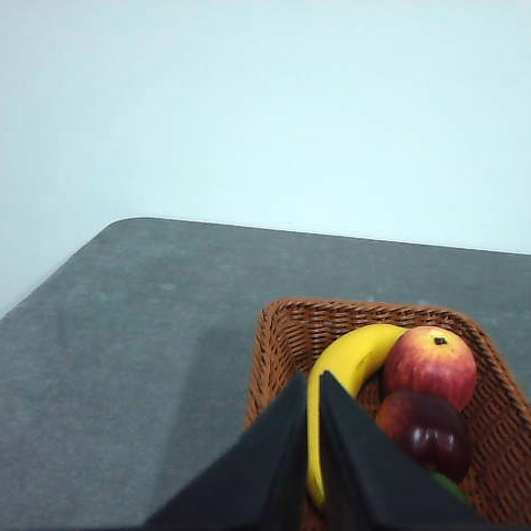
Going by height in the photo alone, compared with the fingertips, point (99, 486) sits lower.
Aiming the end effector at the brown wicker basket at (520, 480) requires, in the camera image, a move down.
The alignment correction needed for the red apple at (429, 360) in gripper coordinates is 8.3 centimeters right and 12.1 centimeters down.
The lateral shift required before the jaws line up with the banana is 3.2 centimeters right.
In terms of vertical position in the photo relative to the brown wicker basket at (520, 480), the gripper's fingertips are further up.
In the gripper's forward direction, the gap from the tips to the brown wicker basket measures 14.5 centimeters.
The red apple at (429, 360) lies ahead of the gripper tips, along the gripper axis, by 21.4 centimeters.
